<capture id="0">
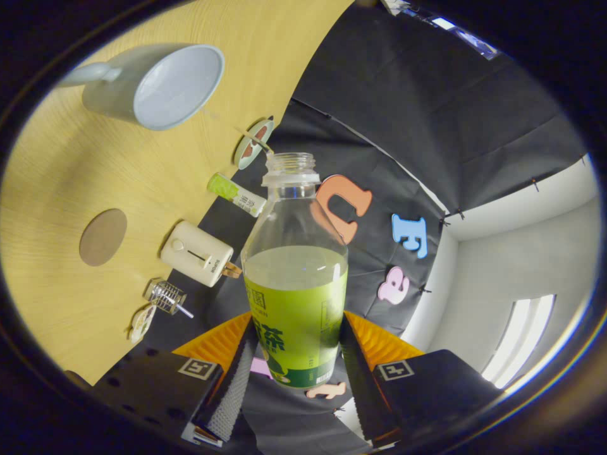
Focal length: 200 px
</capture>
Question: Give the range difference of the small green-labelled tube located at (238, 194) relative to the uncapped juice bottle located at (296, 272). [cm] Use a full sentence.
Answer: The depth gap between the uncapped juice bottle located at (296, 272) and the farther small green-labelled tube located at (238, 194) is 43.8 centimetres.

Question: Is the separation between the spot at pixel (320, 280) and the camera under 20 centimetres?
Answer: Yep

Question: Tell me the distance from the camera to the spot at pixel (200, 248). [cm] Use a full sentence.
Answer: The photo places the spot at pixel (200, 248) at a depth of 45.5 centimetres.

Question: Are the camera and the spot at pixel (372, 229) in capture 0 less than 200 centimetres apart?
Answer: Yep

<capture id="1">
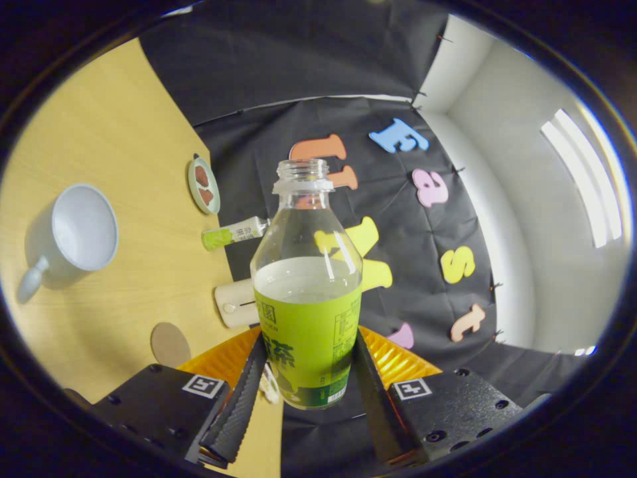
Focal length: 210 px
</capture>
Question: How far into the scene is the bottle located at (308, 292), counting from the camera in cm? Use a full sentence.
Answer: Looking through the camera, the bottle located at (308, 292) is about 9.3 centimetres away.

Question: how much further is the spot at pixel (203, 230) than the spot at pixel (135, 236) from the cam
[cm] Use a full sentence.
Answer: The front-to-back separation from the spot at pixel (135, 236) back to the spot at pixel (203, 230) is 35.4 centimetres.

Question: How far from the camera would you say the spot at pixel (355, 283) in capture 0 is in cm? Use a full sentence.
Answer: In camera coordinates, the spot at pixel (355, 283) in capture 0 has a depth of 95.3 centimetres.

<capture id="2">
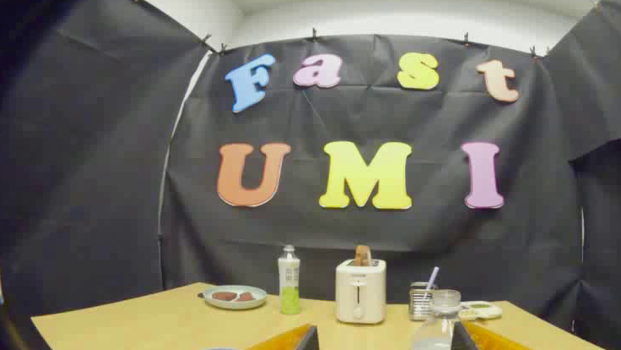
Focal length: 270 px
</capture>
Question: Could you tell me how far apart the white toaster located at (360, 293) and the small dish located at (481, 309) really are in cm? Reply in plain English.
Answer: Straight-line distance, the white toaster located at (360, 293) to the small dish located at (481, 309): 34.4 centimetres.

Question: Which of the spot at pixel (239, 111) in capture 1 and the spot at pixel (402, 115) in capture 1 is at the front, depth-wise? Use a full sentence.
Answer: The nearer to the camera, of the spot at pixel (239, 111) in capture 1 and the spot at pixel (402, 115) in capture 1, is the spot at pixel (239, 111) in capture 1.

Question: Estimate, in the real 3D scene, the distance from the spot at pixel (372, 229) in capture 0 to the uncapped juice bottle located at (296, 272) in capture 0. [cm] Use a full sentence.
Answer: The vector from the spot at pixel (372, 229) in capture 0 to the uncapped juice bottle located at (296, 272) in capture 0 has a length of 100.6 centimetres.

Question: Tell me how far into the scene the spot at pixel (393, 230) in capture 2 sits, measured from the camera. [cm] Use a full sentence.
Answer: The spot at pixel (393, 230) in capture 2 sits 90.1 centimetres from the camera.

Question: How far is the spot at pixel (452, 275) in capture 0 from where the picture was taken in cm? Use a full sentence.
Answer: The distance between the lens and the spot at pixel (452, 275) in capture 0 is 135.5 centimetres.

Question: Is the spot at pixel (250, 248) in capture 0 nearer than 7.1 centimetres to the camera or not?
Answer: Nope

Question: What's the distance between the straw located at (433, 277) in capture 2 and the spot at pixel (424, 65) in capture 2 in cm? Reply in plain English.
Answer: Straight-line distance, the straw located at (433, 277) in capture 2 to the spot at pixel (424, 65) in capture 2: 102.5 centimetres.

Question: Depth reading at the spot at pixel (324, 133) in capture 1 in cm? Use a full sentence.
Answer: The camera depth at the spot at pixel (324, 133) in capture 1 is 94.4 centimetres.

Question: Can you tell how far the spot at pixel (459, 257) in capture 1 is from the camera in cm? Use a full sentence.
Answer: The spot at pixel (459, 257) in capture 1 sits 93.0 centimetres from the camera.

